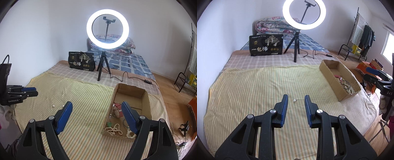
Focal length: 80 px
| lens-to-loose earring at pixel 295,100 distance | 274 mm. |
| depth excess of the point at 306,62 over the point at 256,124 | 436 mm. |
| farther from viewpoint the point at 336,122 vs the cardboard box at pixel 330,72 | The cardboard box at pixel 330,72. |
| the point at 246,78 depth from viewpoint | 300 mm. |
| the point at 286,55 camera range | 525 mm. |
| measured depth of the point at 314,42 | 1032 mm. |
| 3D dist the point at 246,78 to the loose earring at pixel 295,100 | 244 mm. |
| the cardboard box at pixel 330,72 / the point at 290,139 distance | 338 mm. |
